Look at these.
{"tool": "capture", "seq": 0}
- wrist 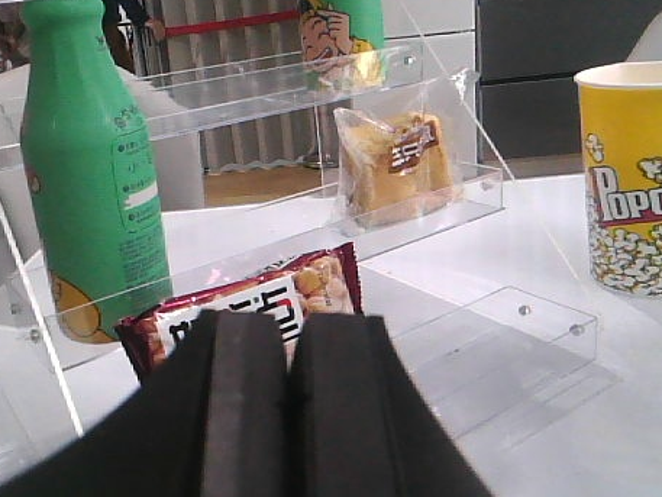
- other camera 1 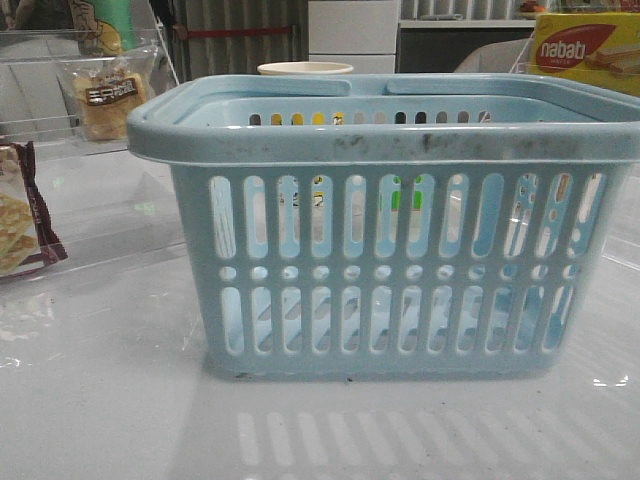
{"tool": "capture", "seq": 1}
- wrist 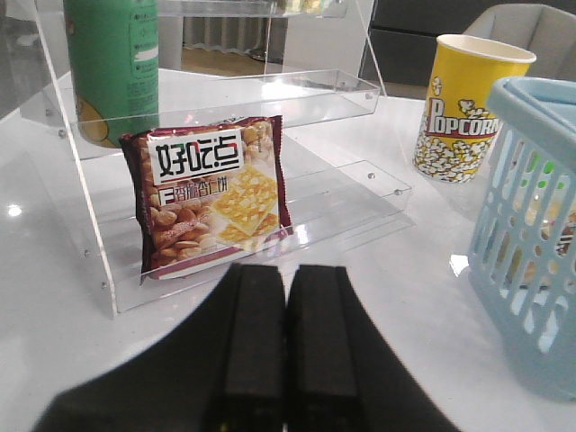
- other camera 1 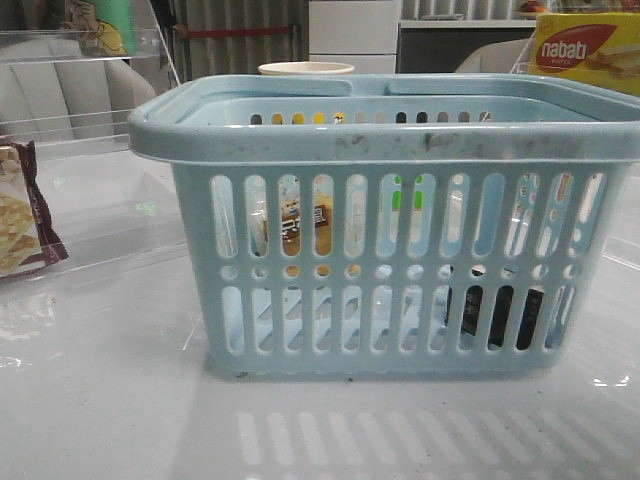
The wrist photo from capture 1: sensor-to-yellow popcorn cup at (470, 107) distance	55.0 centimetres.
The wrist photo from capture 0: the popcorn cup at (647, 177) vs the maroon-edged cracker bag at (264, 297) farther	The popcorn cup.
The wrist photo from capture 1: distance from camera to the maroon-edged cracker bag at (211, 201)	36.9 centimetres.
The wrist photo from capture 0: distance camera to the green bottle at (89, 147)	34.7 centimetres.
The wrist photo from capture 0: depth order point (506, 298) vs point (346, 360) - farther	Point (506, 298).
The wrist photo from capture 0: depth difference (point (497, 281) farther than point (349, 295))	24.7 centimetres.
